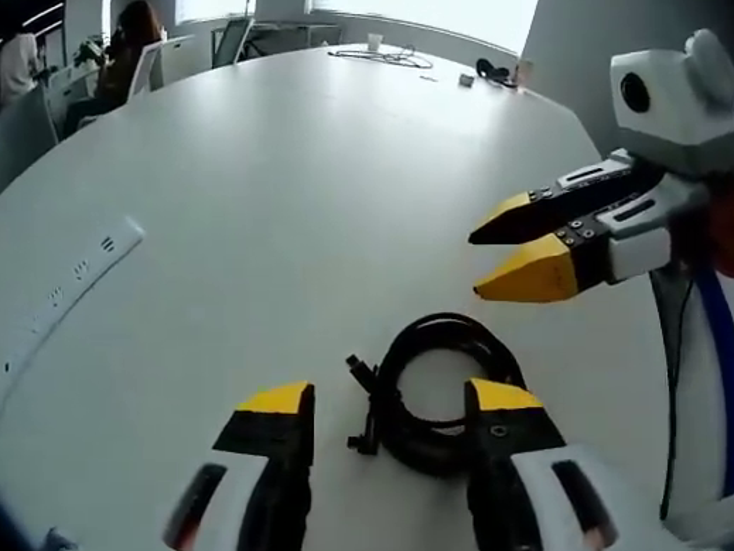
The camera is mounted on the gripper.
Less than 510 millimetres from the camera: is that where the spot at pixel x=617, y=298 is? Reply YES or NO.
YES
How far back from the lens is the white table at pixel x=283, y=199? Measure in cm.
28.5
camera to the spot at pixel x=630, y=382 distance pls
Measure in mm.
185
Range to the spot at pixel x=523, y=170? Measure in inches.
16.3
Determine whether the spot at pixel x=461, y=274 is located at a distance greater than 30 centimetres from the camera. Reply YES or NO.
NO
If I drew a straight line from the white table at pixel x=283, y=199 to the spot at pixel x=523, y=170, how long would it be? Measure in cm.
37.4
